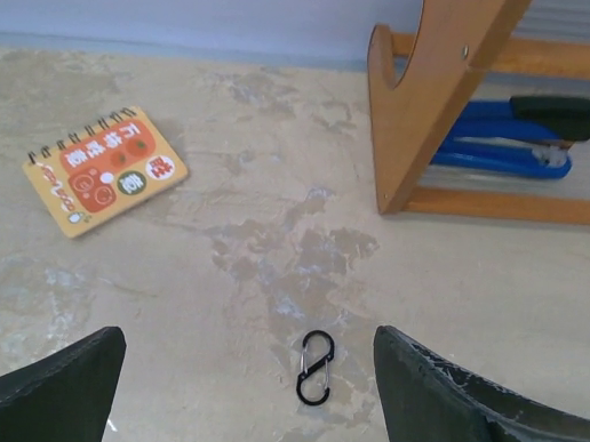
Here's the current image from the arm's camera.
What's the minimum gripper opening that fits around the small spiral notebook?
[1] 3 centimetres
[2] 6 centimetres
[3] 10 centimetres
3
